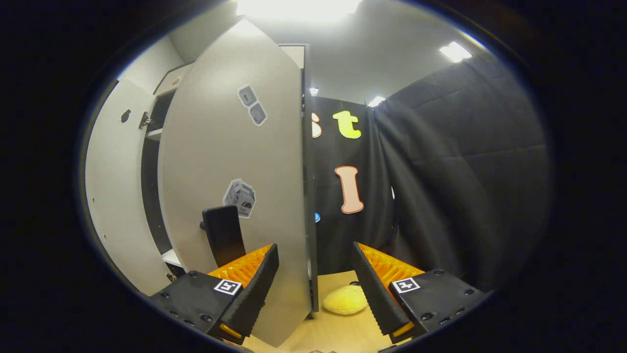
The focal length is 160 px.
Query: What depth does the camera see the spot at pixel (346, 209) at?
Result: 35.1 in
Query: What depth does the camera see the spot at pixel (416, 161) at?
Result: 30.5 in
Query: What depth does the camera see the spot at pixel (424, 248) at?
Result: 24.4 in
